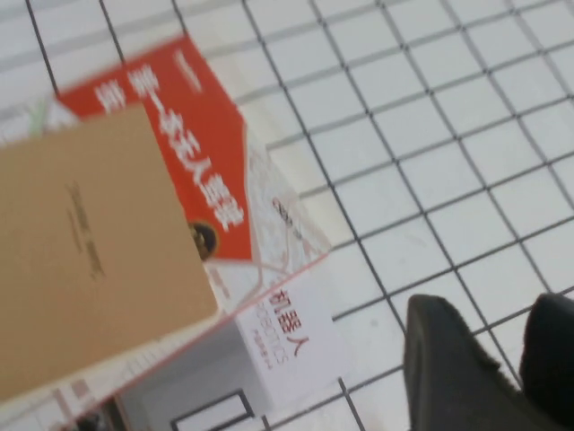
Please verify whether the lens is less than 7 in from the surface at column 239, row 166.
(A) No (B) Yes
(A)
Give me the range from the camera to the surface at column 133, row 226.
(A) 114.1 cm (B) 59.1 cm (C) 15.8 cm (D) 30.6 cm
(D)
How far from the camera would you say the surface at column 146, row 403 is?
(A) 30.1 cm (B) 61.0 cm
(A)
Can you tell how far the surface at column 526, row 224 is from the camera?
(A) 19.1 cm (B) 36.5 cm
(B)
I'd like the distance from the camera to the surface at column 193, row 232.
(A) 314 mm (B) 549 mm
(A)
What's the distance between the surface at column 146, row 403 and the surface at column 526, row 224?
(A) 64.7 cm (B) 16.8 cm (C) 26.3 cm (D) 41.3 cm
(C)
